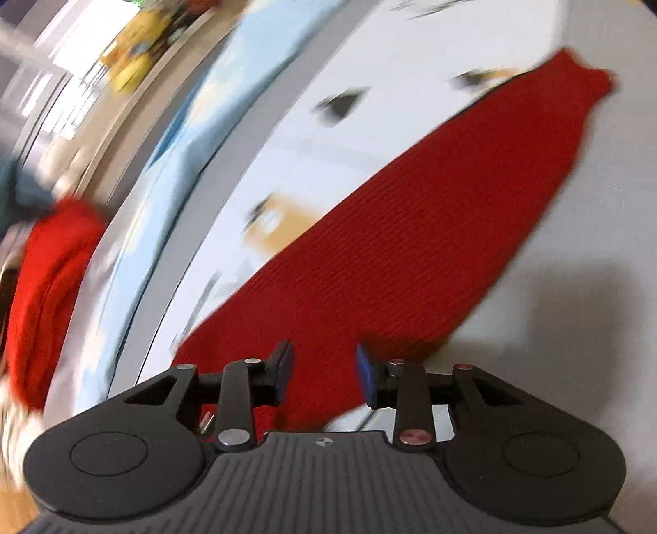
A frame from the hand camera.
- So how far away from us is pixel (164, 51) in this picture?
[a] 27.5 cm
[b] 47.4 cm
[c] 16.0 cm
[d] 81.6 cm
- d
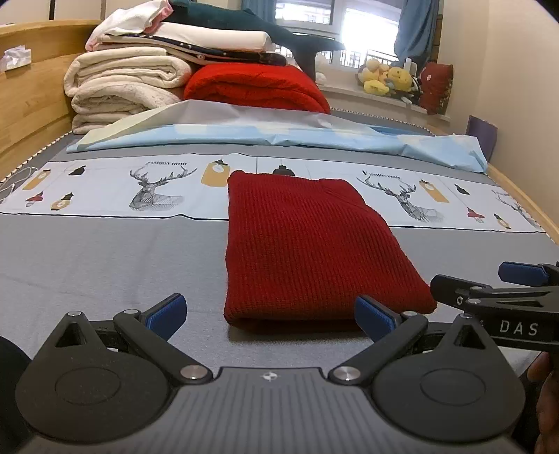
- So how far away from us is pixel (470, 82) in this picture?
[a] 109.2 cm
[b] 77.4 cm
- a
